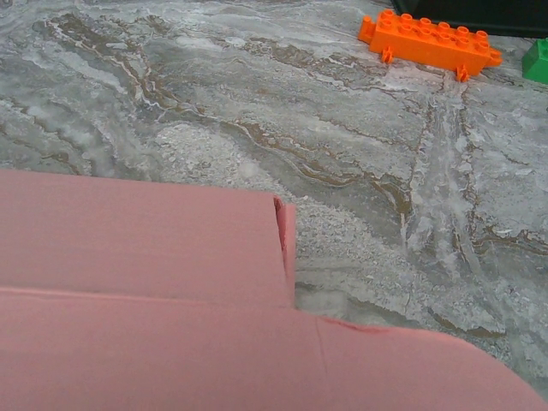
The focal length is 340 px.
To carry something from the small orange block near x=423, y=42 over to the green block near x=535, y=59, which direction in the camera image does the arm travel, left or right?
Answer:
right
Horizontally in the camera view, the space between the green block near x=535, y=59 and the small orange block near x=423, y=42 lies on which side of the small orange block near x=423, y=42, left or right?
Answer:
right
